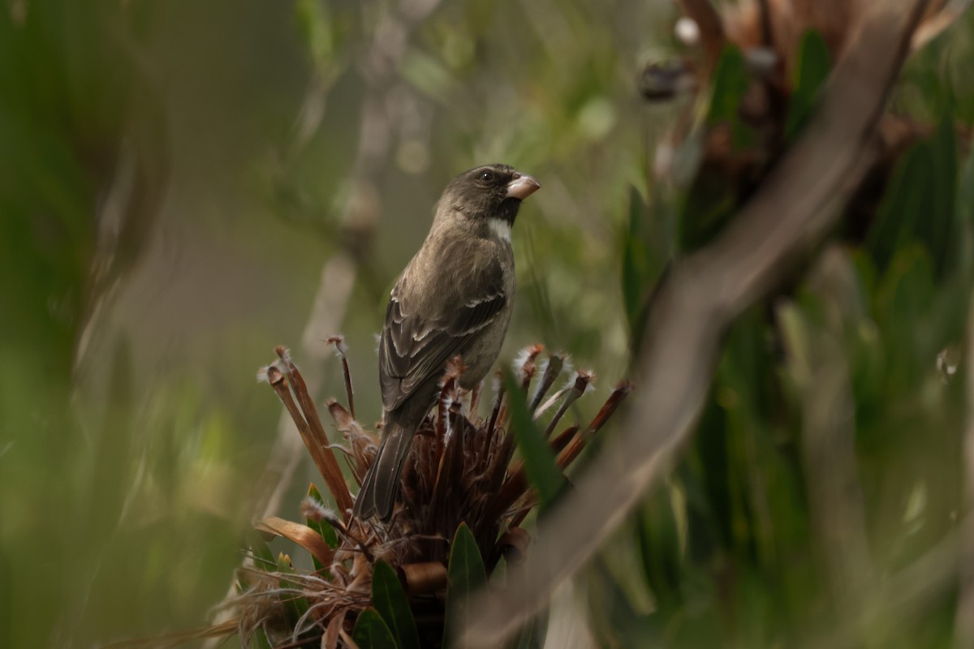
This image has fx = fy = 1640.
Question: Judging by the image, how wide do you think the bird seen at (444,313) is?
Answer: Best guess: 43 mm.

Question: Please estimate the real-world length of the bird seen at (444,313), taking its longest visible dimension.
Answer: It measures roughly 136 mm.

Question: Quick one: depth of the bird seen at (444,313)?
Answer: 583 mm.

